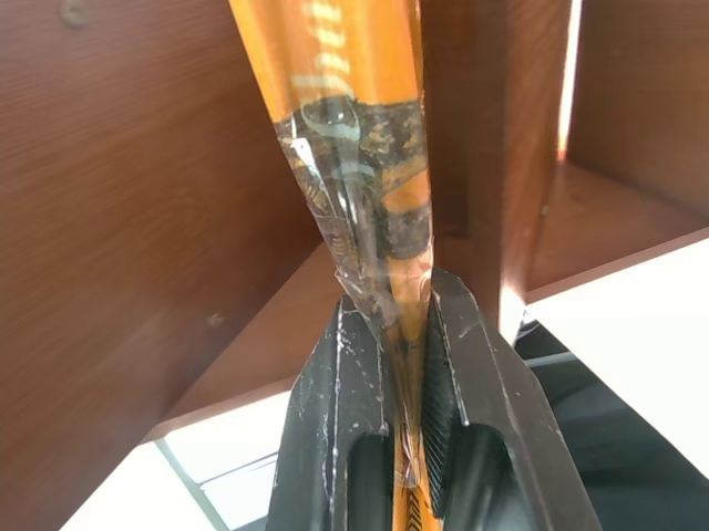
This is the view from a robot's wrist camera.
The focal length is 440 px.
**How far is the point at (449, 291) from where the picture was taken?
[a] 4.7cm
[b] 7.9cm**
b

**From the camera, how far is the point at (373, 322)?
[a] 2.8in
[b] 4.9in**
a

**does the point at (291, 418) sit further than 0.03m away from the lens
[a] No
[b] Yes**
b

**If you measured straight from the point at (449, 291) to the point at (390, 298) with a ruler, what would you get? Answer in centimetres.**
1.6cm

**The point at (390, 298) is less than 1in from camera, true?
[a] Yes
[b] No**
b

